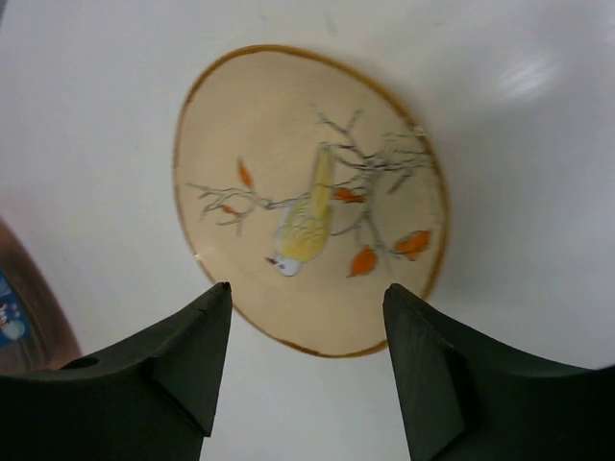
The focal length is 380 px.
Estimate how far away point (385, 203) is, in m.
0.21
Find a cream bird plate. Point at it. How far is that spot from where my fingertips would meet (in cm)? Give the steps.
Where the fingertips would meet: pixel (307, 290), depth ≈ 14.9 cm
Cream bird plate: pixel (310, 192), depth ≈ 23.5 cm
Forward = object depth - fingertip depth = 23.5 - 14.9 = 8.6 cm
Right of the fingertips ≈ 0.1 cm
Down from the fingertips ≈ -4.8 cm
Total distance = √(forward² + right² + down²) = √(8.6² + 0.1² + (-4.8)²) = 9.8 cm
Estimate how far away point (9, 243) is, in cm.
56.3
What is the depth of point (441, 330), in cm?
9.5
